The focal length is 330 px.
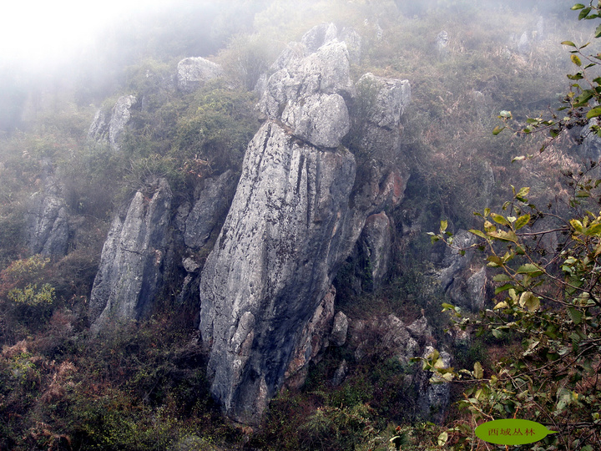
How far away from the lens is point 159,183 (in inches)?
459

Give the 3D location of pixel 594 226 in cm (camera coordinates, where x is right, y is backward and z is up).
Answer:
(219, -246, -1)

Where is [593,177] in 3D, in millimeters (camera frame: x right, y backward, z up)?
(12228, -13773, 2000)

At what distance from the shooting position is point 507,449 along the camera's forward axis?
112 inches

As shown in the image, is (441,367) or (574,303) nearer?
(574,303)

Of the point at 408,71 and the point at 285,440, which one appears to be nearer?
the point at 285,440

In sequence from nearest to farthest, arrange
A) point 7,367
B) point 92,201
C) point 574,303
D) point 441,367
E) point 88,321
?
point 574,303
point 441,367
point 7,367
point 88,321
point 92,201

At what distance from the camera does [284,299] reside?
9570mm

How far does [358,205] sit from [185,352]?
7.41 meters

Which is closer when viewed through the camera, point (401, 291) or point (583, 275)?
point (583, 275)

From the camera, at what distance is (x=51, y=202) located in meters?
12.5

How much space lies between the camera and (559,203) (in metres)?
13.8

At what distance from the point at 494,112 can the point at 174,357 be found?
17.9m

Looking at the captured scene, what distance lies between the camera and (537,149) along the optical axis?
14586 mm

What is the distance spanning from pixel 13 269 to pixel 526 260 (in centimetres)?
1761

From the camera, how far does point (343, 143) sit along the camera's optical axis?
11.6 m

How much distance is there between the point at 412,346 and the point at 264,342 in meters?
4.80

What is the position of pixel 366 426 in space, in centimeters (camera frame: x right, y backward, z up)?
(158, -787, -478)

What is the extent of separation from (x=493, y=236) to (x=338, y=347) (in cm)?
905

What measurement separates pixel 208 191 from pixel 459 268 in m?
9.94

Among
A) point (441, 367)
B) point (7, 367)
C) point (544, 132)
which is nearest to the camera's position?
point (441, 367)

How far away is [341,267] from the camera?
12102 millimetres

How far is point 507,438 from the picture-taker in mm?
2385
